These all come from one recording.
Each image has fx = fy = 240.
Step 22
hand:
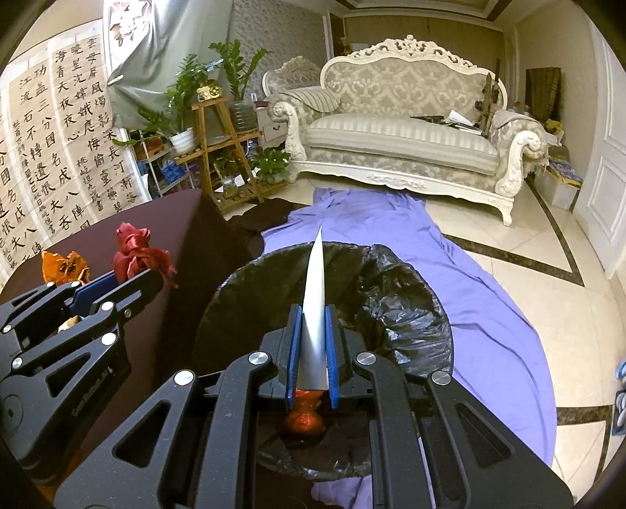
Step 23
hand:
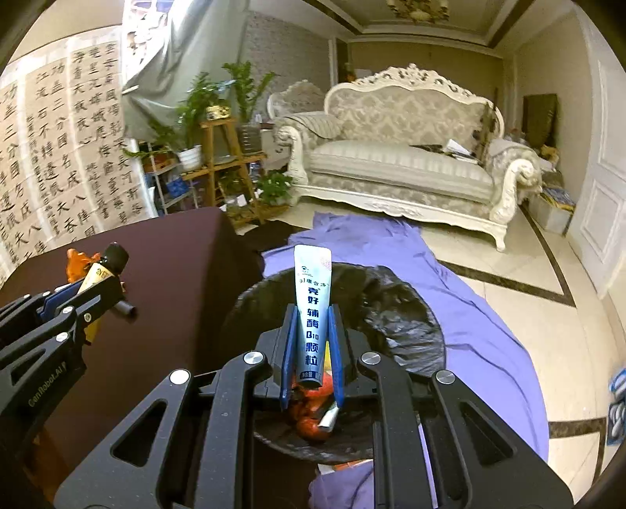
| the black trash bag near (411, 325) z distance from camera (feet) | 0.9 |
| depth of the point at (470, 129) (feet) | 4.7 |
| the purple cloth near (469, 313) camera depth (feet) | 2.9 |
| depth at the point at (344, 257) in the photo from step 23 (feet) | 4.2 |
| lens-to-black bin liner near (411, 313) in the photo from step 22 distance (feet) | 0.8 |
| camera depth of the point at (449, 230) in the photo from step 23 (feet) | 4.8 |
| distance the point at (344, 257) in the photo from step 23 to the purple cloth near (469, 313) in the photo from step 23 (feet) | 2.3 |
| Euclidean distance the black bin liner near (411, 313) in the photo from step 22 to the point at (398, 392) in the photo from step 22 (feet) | 0.7 |
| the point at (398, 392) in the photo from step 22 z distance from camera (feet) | 0.2 |
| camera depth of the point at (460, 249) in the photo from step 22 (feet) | 3.4 |
